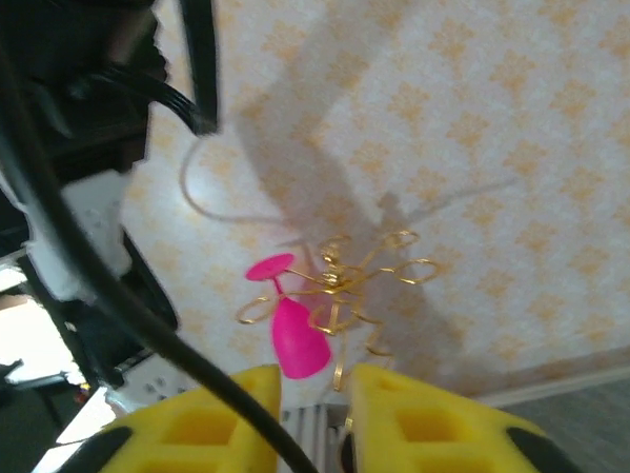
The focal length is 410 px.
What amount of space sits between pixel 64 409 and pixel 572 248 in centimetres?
168.3

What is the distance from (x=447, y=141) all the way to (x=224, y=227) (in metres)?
0.35

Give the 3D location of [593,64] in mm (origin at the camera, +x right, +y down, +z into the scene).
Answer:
(369, -227, 534)

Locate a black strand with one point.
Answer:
[102, 284]

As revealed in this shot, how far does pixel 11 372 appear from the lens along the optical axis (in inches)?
44.58

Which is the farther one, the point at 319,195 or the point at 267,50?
the point at 319,195

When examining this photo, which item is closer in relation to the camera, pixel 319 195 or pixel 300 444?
pixel 319 195

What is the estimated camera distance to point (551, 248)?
0.62 metres

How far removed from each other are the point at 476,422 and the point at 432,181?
564 mm

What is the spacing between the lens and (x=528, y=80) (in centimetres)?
54.5

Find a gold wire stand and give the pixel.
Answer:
(365, 279)

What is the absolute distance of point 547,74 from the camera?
1.774 feet

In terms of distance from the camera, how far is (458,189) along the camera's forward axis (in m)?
0.60

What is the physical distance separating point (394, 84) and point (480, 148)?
15.1 centimetres

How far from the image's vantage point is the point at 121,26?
0.12 m

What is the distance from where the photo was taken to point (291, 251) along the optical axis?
647mm

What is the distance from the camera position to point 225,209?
63.0 centimetres

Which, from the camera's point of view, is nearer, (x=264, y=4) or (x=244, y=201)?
(x=264, y=4)

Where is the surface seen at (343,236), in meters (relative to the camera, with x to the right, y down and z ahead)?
(0.044, 0.000, 0.634)

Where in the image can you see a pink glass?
(297, 332)
